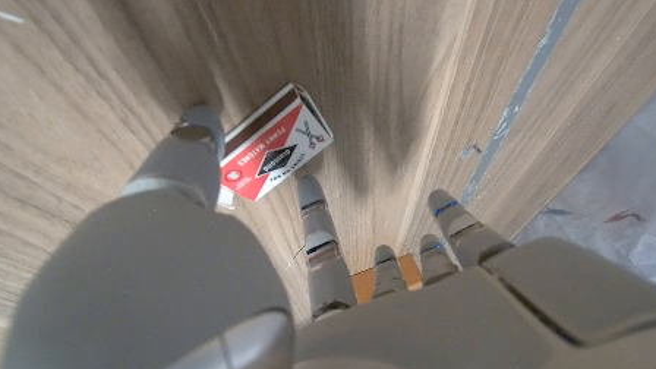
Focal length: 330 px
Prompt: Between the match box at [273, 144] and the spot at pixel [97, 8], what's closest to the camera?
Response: the spot at pixel [97, 8]

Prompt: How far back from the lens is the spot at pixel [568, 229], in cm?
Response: approx. 54.7 centimeters

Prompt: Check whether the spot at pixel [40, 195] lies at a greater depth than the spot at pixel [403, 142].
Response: no

